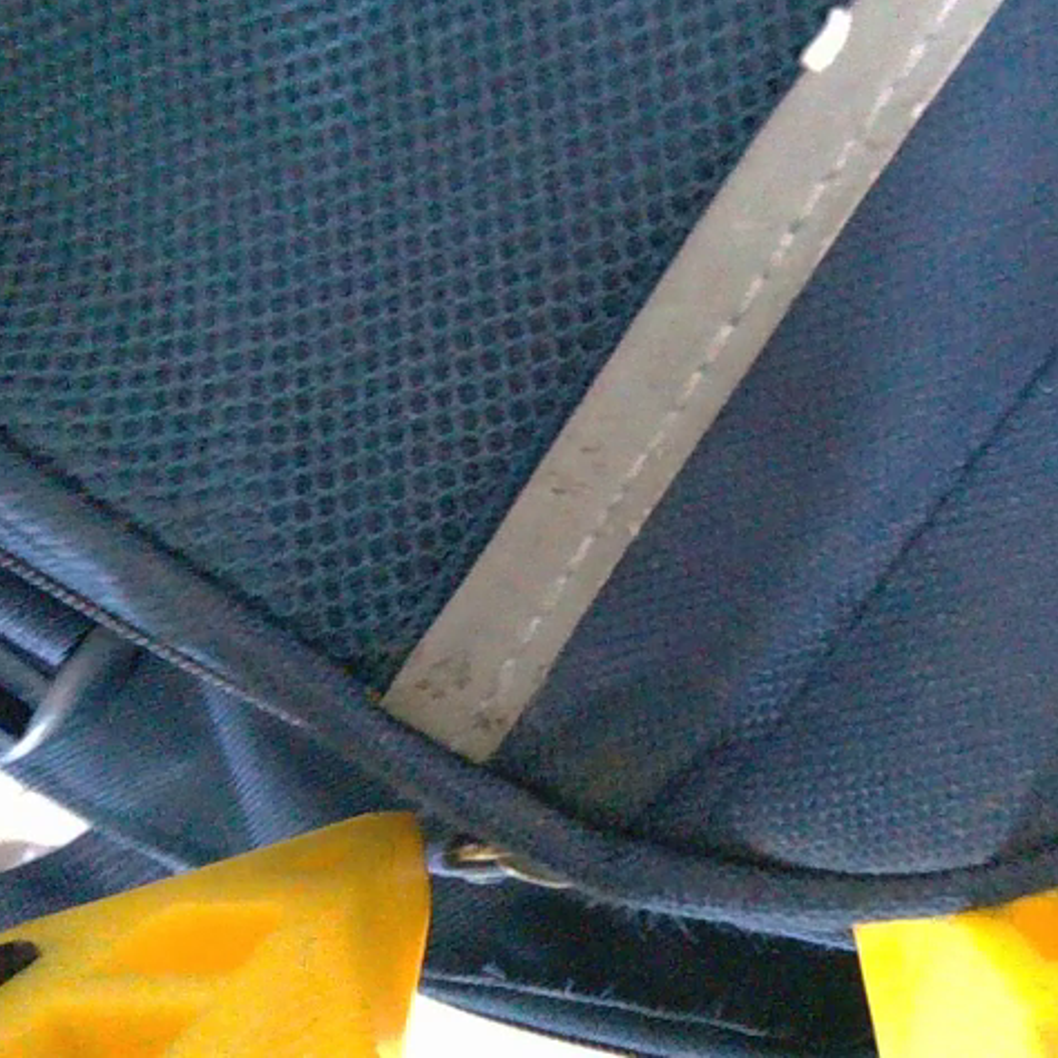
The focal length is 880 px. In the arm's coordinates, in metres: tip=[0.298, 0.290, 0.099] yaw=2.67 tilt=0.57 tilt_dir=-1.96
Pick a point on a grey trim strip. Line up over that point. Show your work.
Grey trim strip: at (849, 110)
Where the gripper would land: (643, 853)
Offset right in the image: about 0.020 m
Offset up in the image: about 0.067 m
Image right, in the arm's axes = (cos(yaw), sin(yaw)) = (cos(2.67), sin(2.67)) = (-0.891, 0.454)
Image up, in the arm's axes = (-sin(yaw), cos(yaw)) = (-0.454, -0.891)
Move = offset right * image right + offset up * image up = 0.020 * (-0.891, 0.454) + 0.067 * (-0.454, -0.891) = (-0.048, -0.051) m
Goal = tip + move = (0.298, 0.290) + (-0.048, -0.051) = (0.250, 0.239) m
Distance to move = sqrt((-0.048)^2 + (-0.051)^2) = 0.070 m
Already lined up (within 0.02 m)? 0.070 >= 0.02, so no
